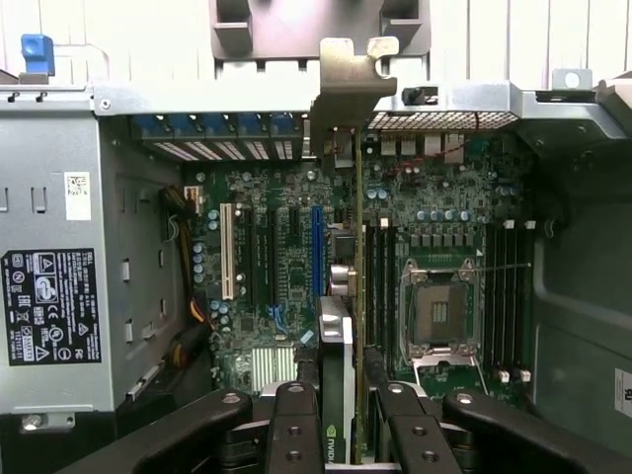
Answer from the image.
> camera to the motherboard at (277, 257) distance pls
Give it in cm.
Estimated at 35.9 cm.
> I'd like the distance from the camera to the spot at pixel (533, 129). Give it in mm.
Looks like 291 mm.
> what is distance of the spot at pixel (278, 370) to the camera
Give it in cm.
The spot at pixel (278, 370) sits about 36.3 cm away.
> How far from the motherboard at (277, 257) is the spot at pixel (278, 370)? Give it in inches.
My estimate is 4.2 in.
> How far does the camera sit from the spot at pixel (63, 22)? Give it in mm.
It's about 361 mm away.
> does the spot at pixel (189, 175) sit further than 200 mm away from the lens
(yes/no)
Yes.
